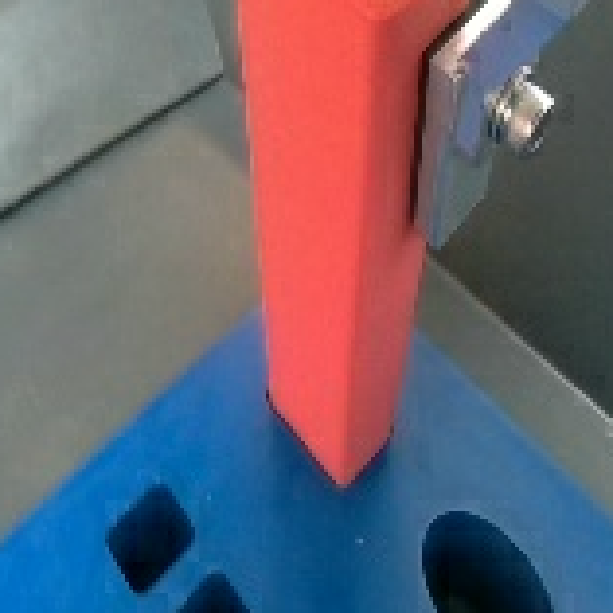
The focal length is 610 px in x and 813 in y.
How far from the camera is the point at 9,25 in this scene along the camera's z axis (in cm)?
36.2

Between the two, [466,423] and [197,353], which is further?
[197,353]

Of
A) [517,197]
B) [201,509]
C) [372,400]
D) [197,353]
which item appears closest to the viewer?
[372,400]

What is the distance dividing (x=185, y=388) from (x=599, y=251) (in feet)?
0.60

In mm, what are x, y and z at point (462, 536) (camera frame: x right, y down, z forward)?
(54, 60, 212)

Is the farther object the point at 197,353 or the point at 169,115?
the point at 169,115

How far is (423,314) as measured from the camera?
1.021 feet

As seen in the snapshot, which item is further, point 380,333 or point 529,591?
point 529,591

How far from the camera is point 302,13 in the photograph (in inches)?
4.30

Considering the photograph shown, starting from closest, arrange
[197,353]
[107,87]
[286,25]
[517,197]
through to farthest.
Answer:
1. [286,25]
2. [517,197]
3. [197,353]
4. [107,87]

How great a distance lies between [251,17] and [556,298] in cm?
21.1

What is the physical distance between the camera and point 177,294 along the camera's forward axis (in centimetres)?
32.5

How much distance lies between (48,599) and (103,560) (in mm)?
17

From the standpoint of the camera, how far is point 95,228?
351mm

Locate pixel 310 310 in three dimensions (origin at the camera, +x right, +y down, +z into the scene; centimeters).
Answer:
(0.1, 0.1, 16.6)

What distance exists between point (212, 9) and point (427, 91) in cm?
33.6

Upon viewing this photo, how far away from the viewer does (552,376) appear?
0.29 meters

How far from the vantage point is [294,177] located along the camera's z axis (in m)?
0.14

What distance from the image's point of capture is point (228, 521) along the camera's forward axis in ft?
0.68

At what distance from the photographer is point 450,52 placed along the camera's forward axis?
0.345 feet

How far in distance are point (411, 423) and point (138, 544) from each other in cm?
10.1

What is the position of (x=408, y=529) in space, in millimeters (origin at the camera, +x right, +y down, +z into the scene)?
(34, 55, 203)

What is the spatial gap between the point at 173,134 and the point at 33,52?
0.09 meters
